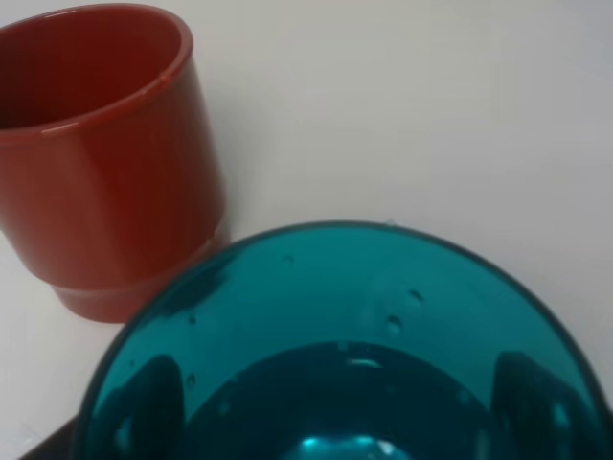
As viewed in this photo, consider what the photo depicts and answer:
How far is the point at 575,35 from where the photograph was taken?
337mm

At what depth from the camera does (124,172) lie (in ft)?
0.547

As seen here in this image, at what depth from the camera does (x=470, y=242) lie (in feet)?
0.740

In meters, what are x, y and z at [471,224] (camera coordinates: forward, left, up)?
(0.233, -0.066, 0.001)

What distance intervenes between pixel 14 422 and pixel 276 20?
29.6cm

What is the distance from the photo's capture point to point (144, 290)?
200 millimetres

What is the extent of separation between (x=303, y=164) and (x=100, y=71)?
0.315ft

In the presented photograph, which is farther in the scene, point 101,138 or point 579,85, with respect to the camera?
point 579,85

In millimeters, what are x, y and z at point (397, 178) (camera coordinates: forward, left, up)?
(258, -41, 22)

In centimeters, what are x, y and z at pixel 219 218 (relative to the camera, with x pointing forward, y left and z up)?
(21.7, 3.2, 0.3)

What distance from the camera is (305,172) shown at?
0.880 feet

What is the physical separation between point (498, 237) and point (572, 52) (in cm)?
15.7

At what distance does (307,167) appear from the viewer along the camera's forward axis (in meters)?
0.271

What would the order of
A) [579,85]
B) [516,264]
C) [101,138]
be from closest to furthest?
[101,138] < [516,264] < [579,85]

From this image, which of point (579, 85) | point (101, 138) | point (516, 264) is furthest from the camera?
point (579, 85)

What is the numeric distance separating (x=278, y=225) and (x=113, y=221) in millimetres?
83

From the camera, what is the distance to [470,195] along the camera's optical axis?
9.66 inches

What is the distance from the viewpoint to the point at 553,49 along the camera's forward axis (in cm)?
32.9

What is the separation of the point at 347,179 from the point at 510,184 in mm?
70

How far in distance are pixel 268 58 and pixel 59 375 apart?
8.83 inches

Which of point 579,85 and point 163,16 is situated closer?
point 163,16

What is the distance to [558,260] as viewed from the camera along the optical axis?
21.5 cm
